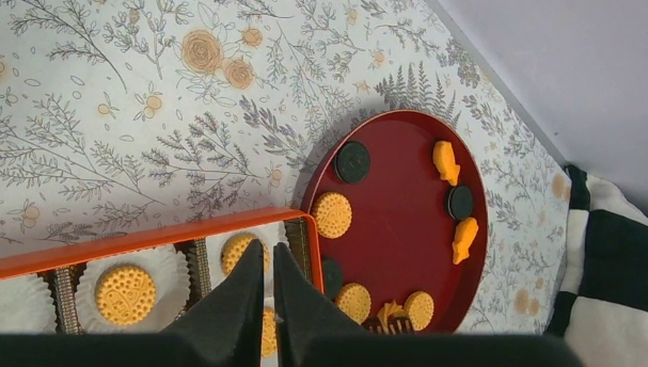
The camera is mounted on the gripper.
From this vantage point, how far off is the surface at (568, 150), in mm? 816 millimeters.
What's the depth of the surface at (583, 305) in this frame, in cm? 75.9 centimeters.
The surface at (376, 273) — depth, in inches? 21.3 inches.
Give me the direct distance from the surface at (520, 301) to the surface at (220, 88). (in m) 0.578 meters.
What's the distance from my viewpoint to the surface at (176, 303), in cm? 38.8 centimeters.
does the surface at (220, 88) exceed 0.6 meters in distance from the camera No.
